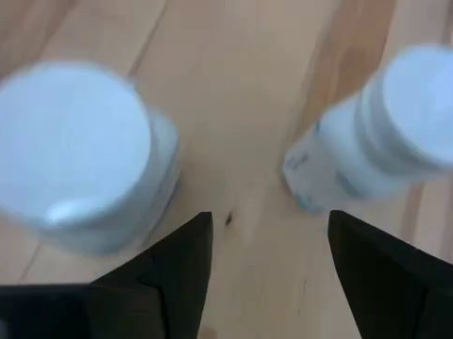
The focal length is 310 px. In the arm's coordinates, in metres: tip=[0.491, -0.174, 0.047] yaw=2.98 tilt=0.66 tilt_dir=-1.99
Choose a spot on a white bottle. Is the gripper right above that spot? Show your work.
White bottle: pixel (412, 130)
Going straight down, the gripper lands at: (246, 235)
Offset right in the image ≈ 0.028 m
Offset up in the image ≈ 0.022 m
Image right, in the arm's axes = (cos(yaw), sin(yaw)) = (cos(2.98), sin(2.98)) = (-0.987, 0.161)
Image up, in the arm's axes = (-sin(yaw), cos(yaw)) = (-0.161, -0.987)
Move = offset right × image right + offset up × image up = 0.028 × (-0.987, 0.161) + 0.022 × (-0.161, -0.987) = (-0.031, -0.017) m
Goal = tip + move = (0.491, -0.174) + (-0.031, -0.017) = (0.460, -0.191) m
Distance to move = √((-0.031)² + (-0.017)²) = 0.035 m
Lined up (within 0.02 m)? 0.035 ≥ 0.02, so no
